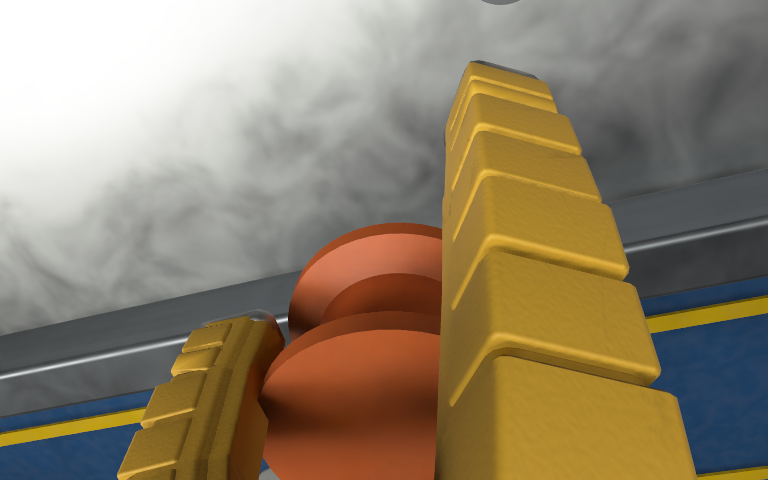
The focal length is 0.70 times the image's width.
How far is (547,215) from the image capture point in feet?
0.21

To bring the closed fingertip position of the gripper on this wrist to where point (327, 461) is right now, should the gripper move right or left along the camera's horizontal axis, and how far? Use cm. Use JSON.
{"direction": "left", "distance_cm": 2.3}

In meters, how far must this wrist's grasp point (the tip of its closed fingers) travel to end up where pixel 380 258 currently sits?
0.02

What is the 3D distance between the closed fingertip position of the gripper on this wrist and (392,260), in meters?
0.01

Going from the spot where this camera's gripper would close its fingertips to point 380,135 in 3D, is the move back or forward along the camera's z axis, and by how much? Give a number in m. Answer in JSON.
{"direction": "forward", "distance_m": 0.185}

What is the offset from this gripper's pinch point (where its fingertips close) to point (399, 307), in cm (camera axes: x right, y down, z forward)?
(-0.6, 0.0, -0.6)

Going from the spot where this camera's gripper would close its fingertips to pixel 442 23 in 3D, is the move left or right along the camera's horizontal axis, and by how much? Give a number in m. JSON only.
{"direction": "right", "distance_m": 0.022}

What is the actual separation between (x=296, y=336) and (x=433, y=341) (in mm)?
64

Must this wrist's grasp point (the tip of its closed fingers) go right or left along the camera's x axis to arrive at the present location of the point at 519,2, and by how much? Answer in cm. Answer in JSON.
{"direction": "right", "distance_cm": 6.1}

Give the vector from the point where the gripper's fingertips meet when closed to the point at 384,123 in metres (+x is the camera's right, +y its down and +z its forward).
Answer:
(-0.009, -0.085, 0.182)

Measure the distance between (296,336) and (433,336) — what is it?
65mm

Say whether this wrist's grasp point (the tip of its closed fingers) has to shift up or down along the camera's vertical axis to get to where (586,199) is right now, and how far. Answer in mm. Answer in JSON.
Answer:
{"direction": "up", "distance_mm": 22}

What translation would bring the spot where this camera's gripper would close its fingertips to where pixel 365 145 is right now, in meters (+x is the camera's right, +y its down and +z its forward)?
(-0.021, -0.073, 0.189)

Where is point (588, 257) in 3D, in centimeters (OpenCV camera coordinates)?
(2.3, 0.2, 6.0)

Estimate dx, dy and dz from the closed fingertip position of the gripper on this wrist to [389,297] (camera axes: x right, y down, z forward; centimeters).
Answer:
(-0.8, -0.2, -0.3)

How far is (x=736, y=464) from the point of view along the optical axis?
66.44 inches

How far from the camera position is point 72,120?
33.1cm

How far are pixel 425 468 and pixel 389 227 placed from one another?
0.06 m

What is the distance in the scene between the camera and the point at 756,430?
1611mm

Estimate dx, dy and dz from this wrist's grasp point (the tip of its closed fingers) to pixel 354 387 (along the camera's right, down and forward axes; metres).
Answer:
(-0.016, 0.016, -0.019)
